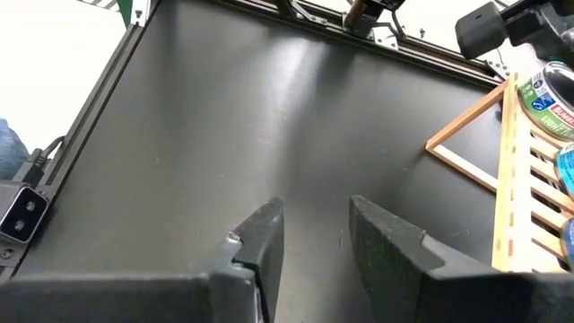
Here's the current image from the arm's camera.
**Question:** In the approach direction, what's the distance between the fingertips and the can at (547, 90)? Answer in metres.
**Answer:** Looks like 0.205 metres.

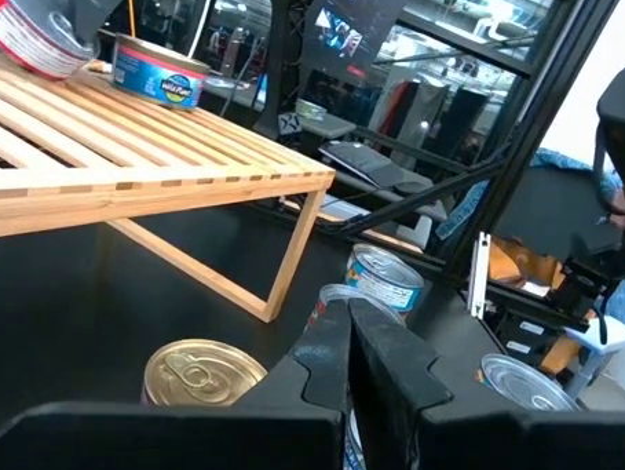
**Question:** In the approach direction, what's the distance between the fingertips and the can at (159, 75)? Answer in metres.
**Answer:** Looks like 0.254 metres.

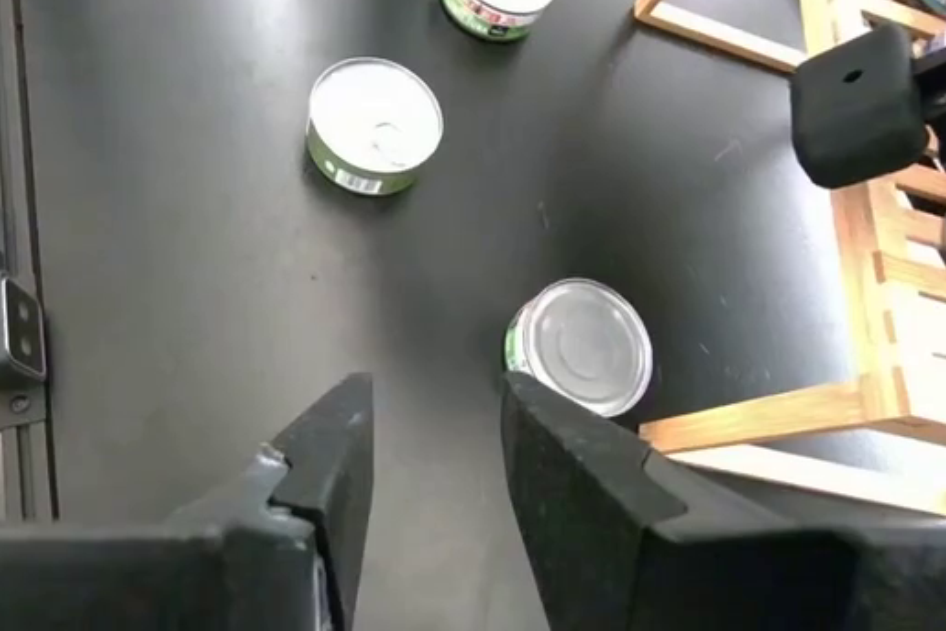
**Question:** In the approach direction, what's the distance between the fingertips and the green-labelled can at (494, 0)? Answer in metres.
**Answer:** Looks like 0.392 metres.

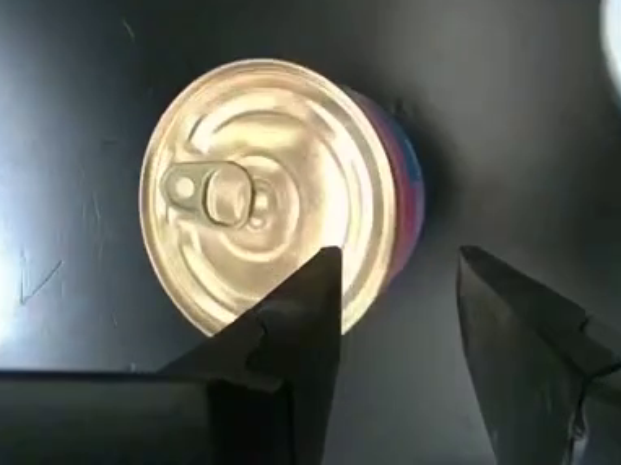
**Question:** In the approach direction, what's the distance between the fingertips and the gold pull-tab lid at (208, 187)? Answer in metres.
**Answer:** Looks like 0.049 metres.

